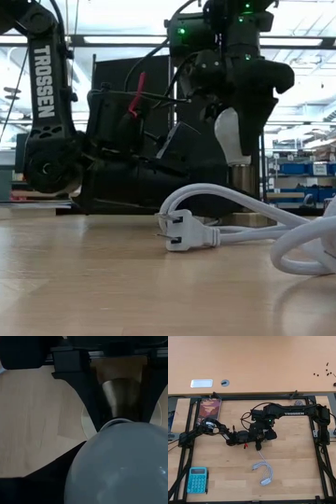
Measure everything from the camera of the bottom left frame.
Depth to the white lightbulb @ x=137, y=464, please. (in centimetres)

5.5

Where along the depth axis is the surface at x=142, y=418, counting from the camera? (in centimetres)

15.0

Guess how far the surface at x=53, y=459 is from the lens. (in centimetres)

23.6

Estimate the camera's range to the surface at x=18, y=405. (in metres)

0.224

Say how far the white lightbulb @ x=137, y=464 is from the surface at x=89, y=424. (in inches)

6.0

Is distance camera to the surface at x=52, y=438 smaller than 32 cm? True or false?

True

